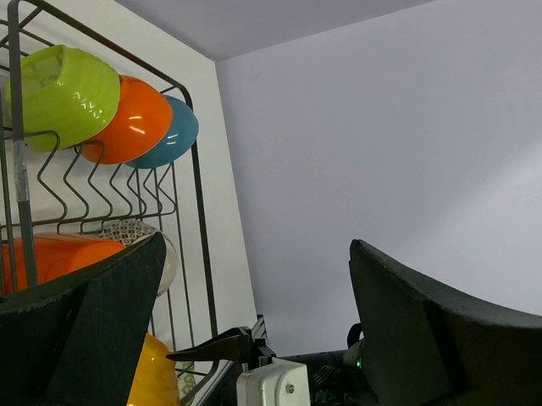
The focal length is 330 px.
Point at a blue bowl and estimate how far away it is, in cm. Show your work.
Location: (181, 134)
Edge pixels: (151, 167), (187, 106)
Size in pixels = sqrt((187 - 151)^2 + (167 - 106)^2) = 71 px
Real size ≈ 9.5 cm
Depth = focal length * real size / size in pixels = 330 * 9.5 / 71 = 44.2 cm
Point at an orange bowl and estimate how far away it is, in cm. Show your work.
Location: (141, 120)
Edge pixels: (111, 163), (152, 87)
Size in pixels = sqrt((152 - 111)^2 + (163 - 87)^2) = 86 px
Real size ≈ 9.7 cm
Depth = focal length * real size / size in pixels = 330 * 9.7 / 86 = 37.2 cm
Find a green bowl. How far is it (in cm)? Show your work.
Location: (70, 88)
Edge pixels: (69, 47), (72, 145)
Size in pixels = sqrt((72 - 69)^2 + (145 - 47)^2) = 98 px
Real size ≈ 8.8 cm
Depth = focal length * real size / size in pixels = 330 * 8.8 / 98 = 29.6 cm
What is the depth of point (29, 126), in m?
0.294
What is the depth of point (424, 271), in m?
0.798
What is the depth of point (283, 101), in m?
0.844
